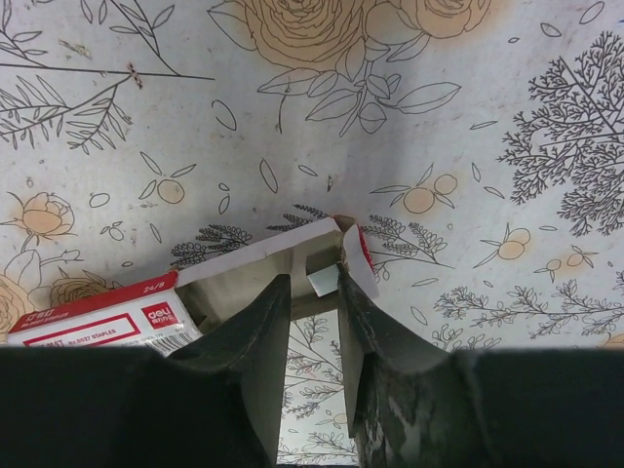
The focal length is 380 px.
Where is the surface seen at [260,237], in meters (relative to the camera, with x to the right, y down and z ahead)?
(-0.021, 0.000, 0.145)

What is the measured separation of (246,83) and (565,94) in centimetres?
10.5

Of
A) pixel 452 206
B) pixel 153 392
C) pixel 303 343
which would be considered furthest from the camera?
pixel 303 343

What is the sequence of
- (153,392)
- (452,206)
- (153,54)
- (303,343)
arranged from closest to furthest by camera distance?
(153,392) < (153,54) < (452,206) < (303,343)

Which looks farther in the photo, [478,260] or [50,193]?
[478,260]

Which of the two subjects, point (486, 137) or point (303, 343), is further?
point (303, 343)

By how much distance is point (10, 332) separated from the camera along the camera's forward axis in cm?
13.5

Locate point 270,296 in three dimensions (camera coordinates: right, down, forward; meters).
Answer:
(-0.014, 0.018, 0.117)

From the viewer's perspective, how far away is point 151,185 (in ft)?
0.433

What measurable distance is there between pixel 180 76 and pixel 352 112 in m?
0.054

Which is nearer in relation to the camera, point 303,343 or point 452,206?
point 452,206

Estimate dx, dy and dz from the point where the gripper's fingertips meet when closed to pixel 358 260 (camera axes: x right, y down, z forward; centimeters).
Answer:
(1.6, -1.0, -1.0)

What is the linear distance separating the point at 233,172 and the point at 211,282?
4.0 cm

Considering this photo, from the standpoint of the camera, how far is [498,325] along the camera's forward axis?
0.176 meters

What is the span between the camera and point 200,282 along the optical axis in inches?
5.31

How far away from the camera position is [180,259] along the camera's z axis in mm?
148

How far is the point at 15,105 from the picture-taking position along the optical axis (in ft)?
0.382

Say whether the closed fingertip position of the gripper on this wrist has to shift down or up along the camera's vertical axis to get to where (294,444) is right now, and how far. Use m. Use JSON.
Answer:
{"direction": "down", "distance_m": 0.097}

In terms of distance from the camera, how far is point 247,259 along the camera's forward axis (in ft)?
0.451

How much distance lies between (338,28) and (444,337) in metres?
0.138

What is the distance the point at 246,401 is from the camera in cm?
6.0

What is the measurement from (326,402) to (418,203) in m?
0.116

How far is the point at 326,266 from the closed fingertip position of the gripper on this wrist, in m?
0.014

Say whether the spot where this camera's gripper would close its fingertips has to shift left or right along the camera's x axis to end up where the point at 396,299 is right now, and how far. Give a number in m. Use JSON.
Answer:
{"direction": "right", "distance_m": 0.035}

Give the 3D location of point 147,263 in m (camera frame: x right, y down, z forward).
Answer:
(-0.065, 0.010, 0.148)

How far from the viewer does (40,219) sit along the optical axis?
0.136 m

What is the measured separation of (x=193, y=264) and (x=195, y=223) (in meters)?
0.019
